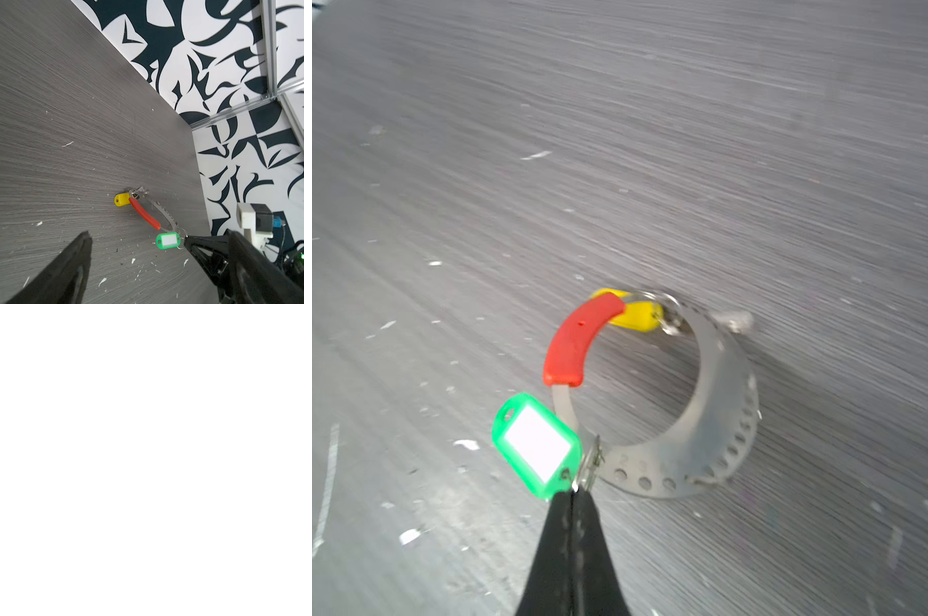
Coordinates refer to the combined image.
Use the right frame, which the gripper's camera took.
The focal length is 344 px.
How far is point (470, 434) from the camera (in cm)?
22.5
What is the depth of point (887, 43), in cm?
24.2
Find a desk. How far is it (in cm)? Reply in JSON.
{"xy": [848, 160], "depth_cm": 22.1}
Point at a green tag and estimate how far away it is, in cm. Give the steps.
Pixel: (535, 445)
Edges: (512, 467), (564, 424)
Size in pixels = sqrt((564 - 512)^2 + (467 - 424)^2) = 67 px
Real size ≈ 2.3 cm
Depth = focal length * real size / size in pixels = 344 * 2.3 / 67 = 11.8 cm
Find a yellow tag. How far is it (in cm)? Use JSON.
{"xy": [638, 314], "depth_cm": 21.4}
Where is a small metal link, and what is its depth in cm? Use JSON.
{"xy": [583, 469], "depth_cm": 11.4}
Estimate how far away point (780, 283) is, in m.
0.21
